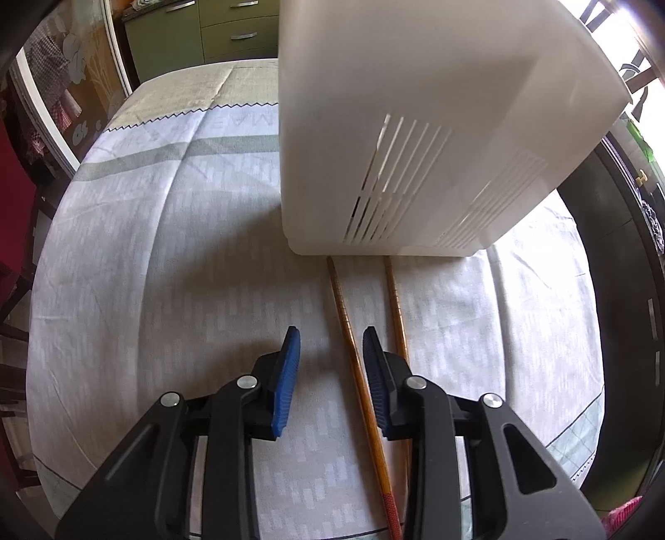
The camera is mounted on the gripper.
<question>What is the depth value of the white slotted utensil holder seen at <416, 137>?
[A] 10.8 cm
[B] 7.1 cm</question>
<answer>[B]</answer>
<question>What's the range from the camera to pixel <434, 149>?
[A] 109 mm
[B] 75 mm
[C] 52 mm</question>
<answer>[B]</answer>
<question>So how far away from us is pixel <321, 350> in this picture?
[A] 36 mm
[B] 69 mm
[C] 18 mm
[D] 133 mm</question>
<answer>[D]</answer>
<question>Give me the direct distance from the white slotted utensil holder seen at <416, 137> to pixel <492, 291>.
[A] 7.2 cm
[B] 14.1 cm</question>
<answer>[B]</answer>
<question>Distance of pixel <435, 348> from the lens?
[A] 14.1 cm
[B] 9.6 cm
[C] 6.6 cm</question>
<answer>[A]</answer>
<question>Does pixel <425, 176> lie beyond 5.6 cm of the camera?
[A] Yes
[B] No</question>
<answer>[A]</answer>
